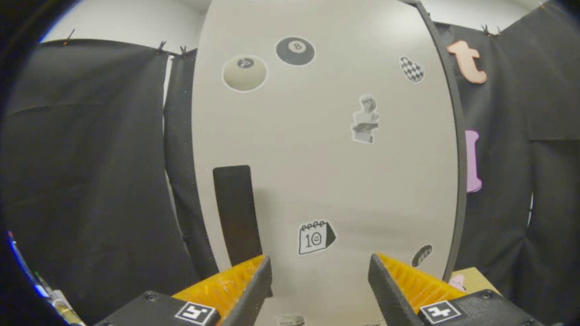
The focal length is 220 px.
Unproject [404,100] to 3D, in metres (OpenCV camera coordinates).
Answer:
(0.140, -0.092, 0.231)

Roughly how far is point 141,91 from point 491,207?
5.832 ft

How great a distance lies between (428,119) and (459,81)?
0.741 m

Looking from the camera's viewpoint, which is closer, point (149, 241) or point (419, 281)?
point (419, 281)

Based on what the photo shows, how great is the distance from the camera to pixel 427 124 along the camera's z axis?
242mm

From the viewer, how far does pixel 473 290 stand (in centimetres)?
42.9

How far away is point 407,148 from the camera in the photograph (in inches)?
9.09

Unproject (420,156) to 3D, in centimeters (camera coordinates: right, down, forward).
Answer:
(16.5, -1.1, 23.8)

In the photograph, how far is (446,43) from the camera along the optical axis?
24.58 inches

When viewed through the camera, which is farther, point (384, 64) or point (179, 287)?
point (179, 287)

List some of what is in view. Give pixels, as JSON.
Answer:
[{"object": "tall pale shoe cabinet door", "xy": [325, 150]}]

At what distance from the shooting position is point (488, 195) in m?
0.628

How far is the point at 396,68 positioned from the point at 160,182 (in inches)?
41.72

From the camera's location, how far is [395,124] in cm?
22.6

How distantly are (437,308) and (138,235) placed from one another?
3.476ft

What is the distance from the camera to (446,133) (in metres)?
0.253

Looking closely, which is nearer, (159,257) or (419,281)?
(419,281)

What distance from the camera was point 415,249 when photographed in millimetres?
237
